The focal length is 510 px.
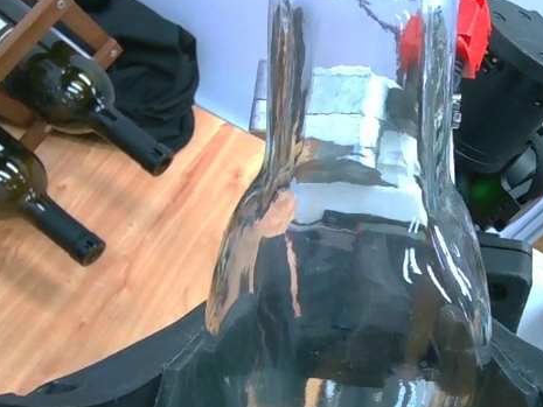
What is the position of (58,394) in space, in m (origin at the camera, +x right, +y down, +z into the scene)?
(-0.028, 0.026, 0.071)

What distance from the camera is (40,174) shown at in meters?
0.512

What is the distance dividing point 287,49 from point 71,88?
0.458 metres

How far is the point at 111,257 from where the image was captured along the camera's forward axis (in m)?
0.595

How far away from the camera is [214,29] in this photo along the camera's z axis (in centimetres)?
82.9

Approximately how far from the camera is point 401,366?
8.3 centimetres

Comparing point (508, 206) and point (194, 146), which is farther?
point (194, 146)

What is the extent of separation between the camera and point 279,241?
0.087 m

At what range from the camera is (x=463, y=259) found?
8.5cm

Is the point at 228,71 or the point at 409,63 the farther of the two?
the point at 228,71

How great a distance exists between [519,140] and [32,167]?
44.1 cm

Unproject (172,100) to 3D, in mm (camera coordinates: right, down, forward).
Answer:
(-135, -142, 743)

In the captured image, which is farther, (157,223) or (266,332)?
(157,223)

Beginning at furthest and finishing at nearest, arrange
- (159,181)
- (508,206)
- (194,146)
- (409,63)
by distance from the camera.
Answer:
(194,146), (159,181), (508,206), (409,63)

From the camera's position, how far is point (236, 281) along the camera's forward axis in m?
0.092

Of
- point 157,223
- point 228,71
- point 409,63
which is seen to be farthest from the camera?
point 228,71

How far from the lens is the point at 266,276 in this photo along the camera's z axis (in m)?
0.088

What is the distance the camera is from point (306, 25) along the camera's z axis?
83 millimetres

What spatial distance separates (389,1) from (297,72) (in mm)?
19

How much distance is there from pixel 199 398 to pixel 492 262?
4.07 inches

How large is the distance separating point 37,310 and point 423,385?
51.3 cm

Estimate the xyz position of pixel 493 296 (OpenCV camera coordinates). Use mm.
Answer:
(73, 31, 156)
